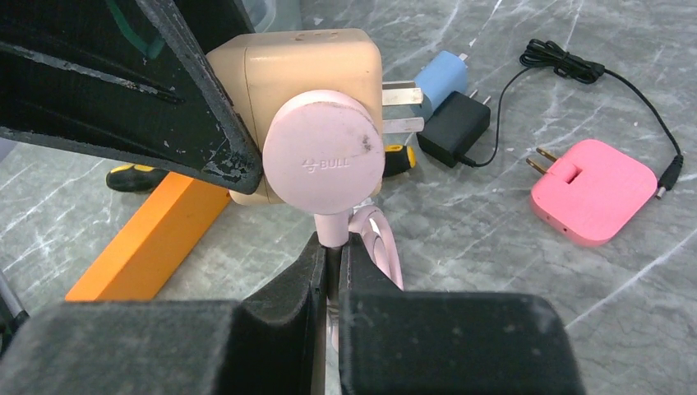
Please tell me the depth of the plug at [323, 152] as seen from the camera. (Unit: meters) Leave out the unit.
0.101

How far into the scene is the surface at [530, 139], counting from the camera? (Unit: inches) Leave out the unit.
10.9

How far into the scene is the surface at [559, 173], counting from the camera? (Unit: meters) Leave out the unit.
0.245

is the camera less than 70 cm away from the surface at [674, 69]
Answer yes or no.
Yes.

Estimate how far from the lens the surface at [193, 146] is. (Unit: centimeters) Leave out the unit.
11.1

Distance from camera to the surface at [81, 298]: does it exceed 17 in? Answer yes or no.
No.

